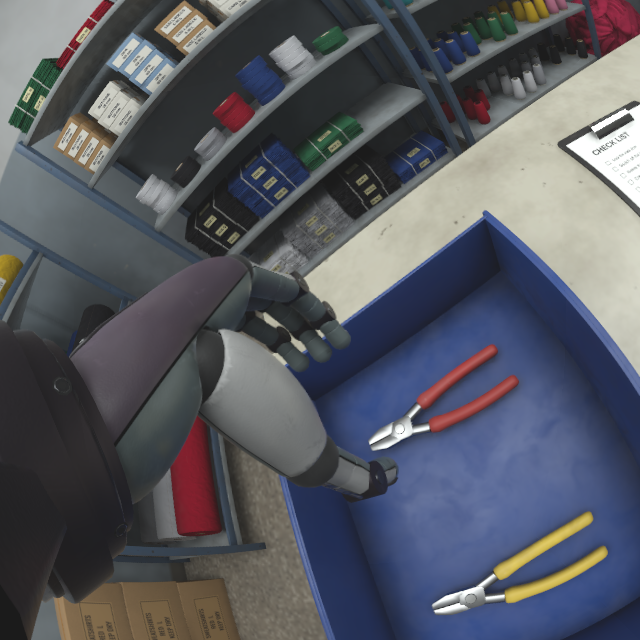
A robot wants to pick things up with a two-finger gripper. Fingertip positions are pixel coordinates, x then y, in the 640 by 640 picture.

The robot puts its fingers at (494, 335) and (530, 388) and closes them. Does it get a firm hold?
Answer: No

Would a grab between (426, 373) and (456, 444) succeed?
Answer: Yes

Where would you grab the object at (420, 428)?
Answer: [[425, 382], [454, 437]]

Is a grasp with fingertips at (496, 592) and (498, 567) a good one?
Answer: No

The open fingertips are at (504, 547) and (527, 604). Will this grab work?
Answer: Yes

